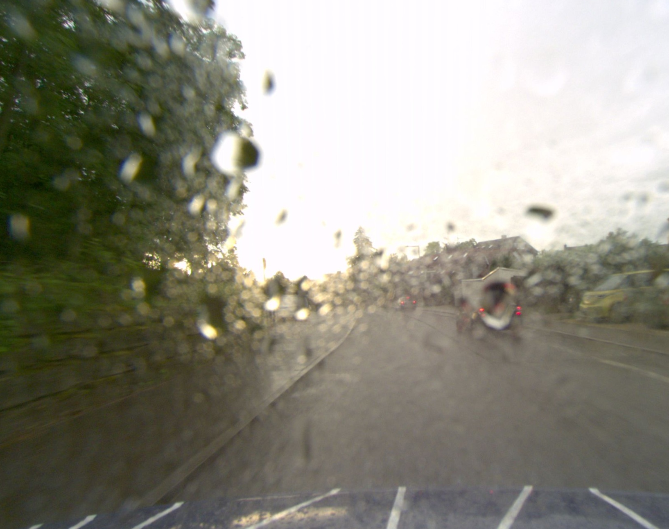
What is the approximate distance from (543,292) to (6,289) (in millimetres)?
25308

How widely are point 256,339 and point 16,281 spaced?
20.4 ft

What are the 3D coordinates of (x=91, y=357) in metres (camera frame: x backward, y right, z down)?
(-6.27, -3.53, 1.44)

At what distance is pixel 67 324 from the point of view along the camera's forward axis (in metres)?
5.66

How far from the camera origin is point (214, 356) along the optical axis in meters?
9.73

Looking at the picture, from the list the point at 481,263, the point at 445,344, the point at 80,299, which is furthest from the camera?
the point at 481,263

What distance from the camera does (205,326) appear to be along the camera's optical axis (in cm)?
972

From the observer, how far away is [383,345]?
12.4 meters

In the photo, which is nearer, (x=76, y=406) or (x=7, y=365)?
(x=7, y=365)

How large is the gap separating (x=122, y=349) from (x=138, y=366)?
42 cm

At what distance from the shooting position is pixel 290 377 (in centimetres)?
765

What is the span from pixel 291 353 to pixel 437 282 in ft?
163

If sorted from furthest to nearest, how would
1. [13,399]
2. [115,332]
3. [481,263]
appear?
1. [481,263]
2. [115,332]
3. [13,399]

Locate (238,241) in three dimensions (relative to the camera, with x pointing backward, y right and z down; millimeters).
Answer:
(-44682, -10111, -2298)

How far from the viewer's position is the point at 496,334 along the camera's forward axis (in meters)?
10.6

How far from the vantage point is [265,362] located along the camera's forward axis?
9.69 metres

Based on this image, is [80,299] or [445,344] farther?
[445,344]

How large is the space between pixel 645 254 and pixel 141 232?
2165 cm

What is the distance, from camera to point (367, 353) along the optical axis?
10.9 m

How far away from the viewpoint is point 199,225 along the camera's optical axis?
34.4m

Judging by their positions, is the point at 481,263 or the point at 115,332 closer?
the point at 115,332

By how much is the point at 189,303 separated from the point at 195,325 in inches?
114

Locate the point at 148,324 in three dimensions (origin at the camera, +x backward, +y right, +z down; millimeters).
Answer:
(-7758, -3387, 1175)
